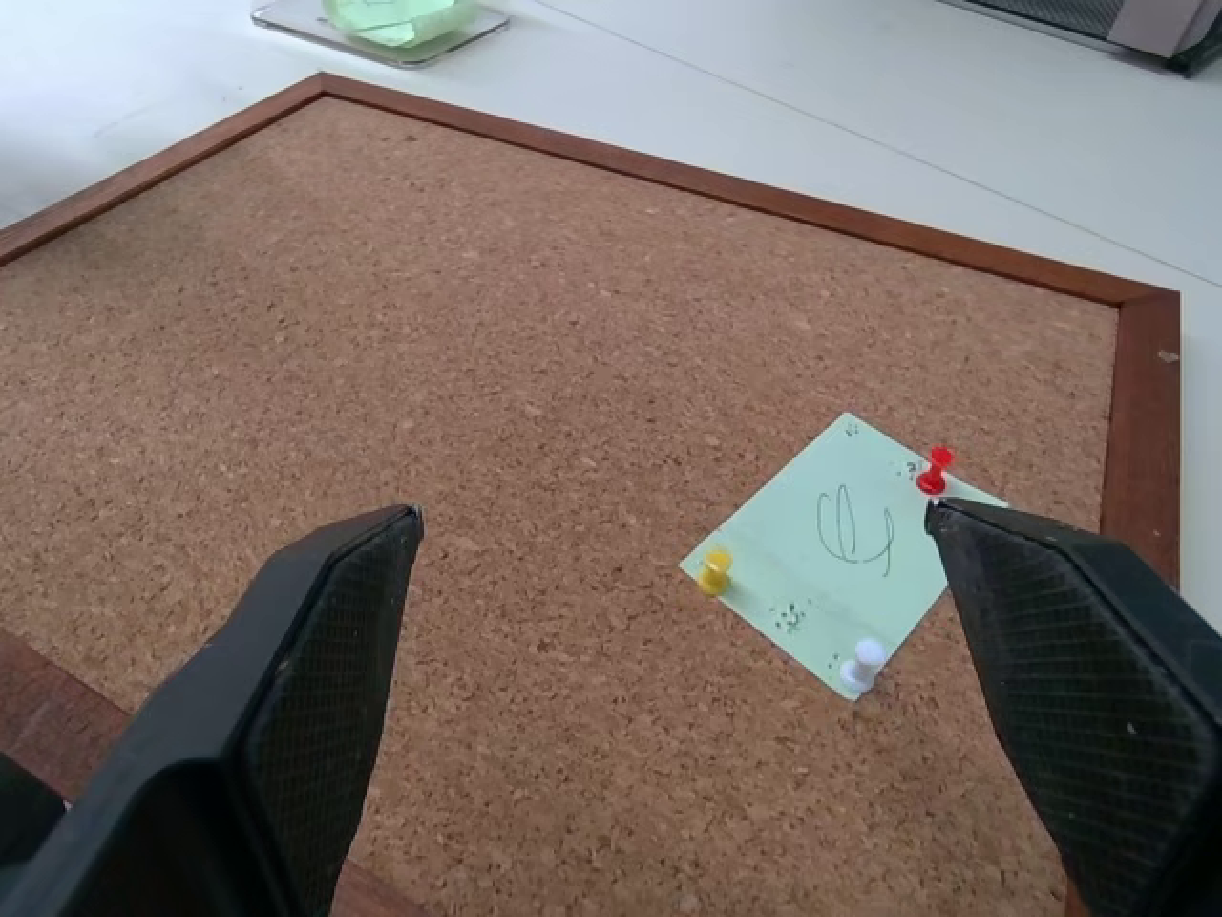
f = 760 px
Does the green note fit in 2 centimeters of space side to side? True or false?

false

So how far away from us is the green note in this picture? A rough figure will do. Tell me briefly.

The camera is 19 centimeters from the green note.

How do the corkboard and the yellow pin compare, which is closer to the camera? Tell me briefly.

The yellow pin is closest.

